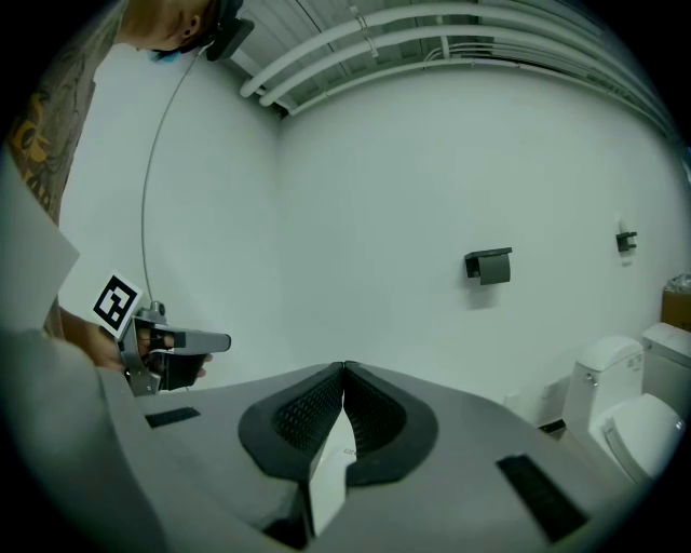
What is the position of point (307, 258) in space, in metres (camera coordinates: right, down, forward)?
(-0.226, -0.116, 0.960)

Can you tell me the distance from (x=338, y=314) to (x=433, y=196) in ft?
2.52

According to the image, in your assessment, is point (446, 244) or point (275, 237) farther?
point (275, 237)

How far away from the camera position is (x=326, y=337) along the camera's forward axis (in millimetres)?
905

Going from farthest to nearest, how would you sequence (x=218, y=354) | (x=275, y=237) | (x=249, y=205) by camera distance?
(x=275, y=237) → (x=249, y=205) → (x=218, y=354)

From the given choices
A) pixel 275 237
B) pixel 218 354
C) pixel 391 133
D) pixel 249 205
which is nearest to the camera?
pixel 218 354

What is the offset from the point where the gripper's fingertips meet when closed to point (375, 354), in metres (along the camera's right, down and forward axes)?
(0.163, 0.342, 0.681)

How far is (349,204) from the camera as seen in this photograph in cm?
84.6

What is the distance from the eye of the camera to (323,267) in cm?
91.3

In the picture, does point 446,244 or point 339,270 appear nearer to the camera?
point 446,244

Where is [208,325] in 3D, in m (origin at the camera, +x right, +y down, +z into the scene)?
(-0.633, 0.222, 0.615)

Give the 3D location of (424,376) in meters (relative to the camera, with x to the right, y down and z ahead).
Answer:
(0.391, 0.482, 0.682)

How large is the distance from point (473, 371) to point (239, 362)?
115.9 centimetres

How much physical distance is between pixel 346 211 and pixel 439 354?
869mm

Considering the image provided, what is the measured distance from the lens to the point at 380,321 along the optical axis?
777 millimetres

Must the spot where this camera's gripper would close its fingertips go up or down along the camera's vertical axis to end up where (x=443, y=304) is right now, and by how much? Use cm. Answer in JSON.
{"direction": "down", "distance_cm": 6.3}

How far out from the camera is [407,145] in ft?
2.31

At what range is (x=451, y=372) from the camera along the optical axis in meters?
0.63

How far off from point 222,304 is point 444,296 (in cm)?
105.0

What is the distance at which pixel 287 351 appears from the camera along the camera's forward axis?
1.01 metres

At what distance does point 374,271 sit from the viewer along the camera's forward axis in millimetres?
792

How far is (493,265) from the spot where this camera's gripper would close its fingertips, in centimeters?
69.3

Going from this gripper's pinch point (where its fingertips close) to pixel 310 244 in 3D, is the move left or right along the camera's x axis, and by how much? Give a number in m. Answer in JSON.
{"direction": "left", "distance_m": 0.198}

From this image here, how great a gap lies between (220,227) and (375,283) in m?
0.86

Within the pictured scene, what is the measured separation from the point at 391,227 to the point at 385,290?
0.30 meters

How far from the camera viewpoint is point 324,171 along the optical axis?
91.3 cm

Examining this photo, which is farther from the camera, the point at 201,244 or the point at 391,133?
the point at 391,133
